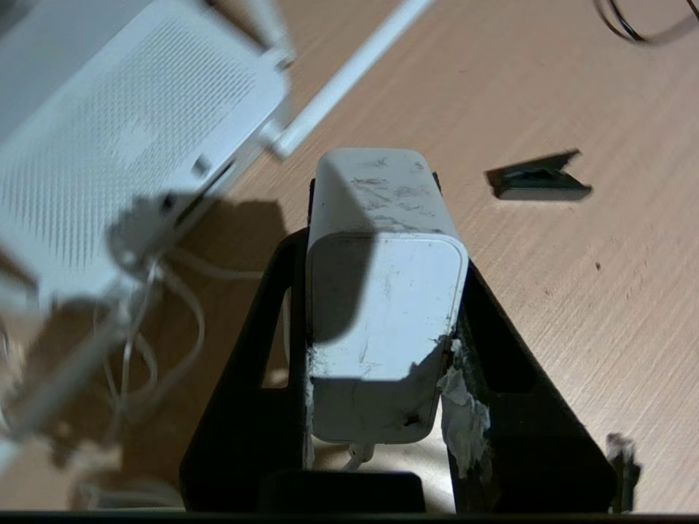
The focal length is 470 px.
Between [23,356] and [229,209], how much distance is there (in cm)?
17.5

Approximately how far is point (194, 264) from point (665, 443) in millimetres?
331

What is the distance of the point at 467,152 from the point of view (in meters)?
0.35

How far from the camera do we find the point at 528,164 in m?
0.35

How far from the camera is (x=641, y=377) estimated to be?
0.31 m

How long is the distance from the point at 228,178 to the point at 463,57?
0.21 m

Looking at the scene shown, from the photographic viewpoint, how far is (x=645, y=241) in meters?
0.33

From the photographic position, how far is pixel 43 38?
0.891 ft

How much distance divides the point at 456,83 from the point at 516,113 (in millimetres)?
51

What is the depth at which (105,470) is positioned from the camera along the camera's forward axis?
12.18 inches

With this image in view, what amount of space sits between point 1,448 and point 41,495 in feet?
0.14

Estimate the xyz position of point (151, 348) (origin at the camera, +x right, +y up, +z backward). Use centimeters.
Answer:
(-13.9, -6.0, -32.2)

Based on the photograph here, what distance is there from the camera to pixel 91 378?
320mm

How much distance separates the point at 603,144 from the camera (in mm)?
352

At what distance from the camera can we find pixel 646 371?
0.31 metres

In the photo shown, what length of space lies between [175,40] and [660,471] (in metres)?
0.41

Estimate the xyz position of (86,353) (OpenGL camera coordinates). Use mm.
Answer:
(-179, -62, -312)

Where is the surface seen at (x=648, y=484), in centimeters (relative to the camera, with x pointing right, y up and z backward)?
(18.4, -13.7, -29.6)
